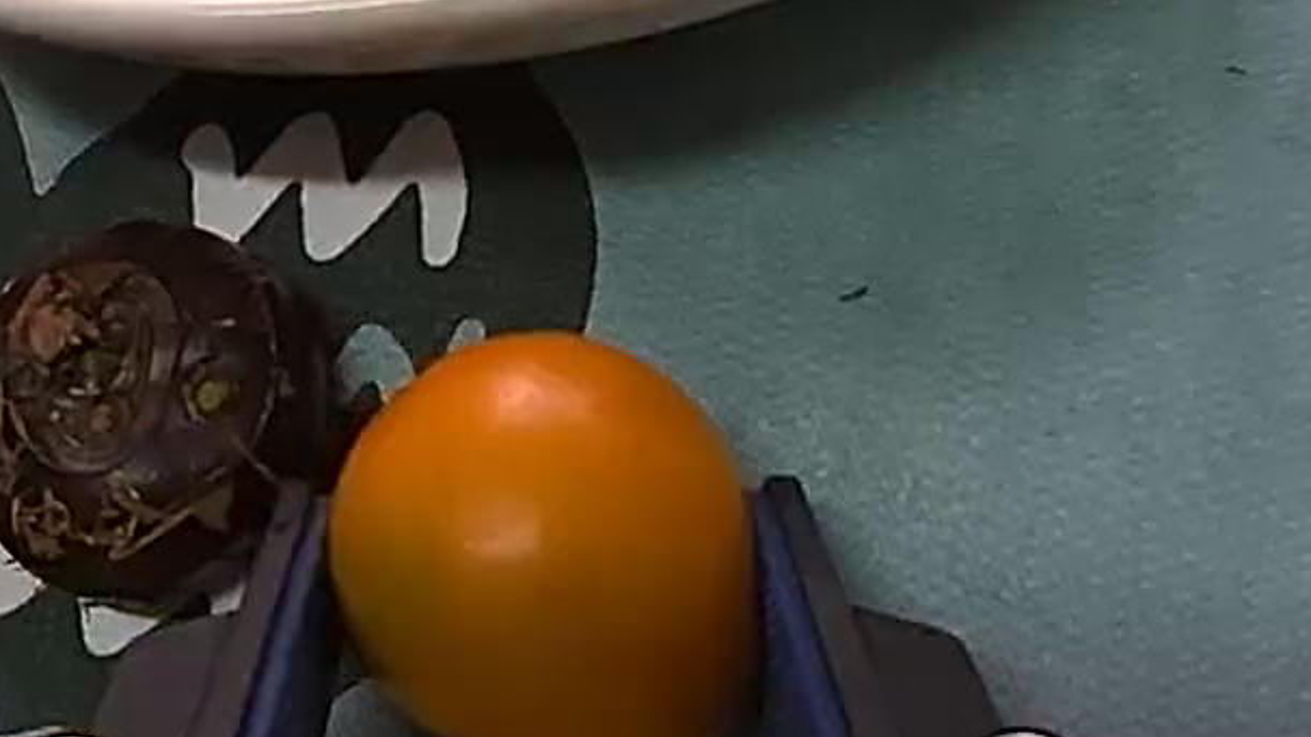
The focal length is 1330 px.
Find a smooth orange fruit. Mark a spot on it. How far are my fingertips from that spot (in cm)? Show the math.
Where the fingertips would meet: pixel (563, 548), depth ≈ 12.9 cm
Smooth orange fruit: pixel (538, 524), depth ≈ 10.1 cm
Ahead = object depth - fingertip depth = 10.1 - 12.9 = -2.8 cm
Right of the fingertips ≈ -0.2 cm
Down from the fingertips ≈ -1.0 cm
Distance = √(ahead² + right² + down²) = √((-2.8)² + (-0.2)² + (-1.0)²) = 3.0 cm
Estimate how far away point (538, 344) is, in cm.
11.5
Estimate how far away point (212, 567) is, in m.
0.133
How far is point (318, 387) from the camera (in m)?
0.139
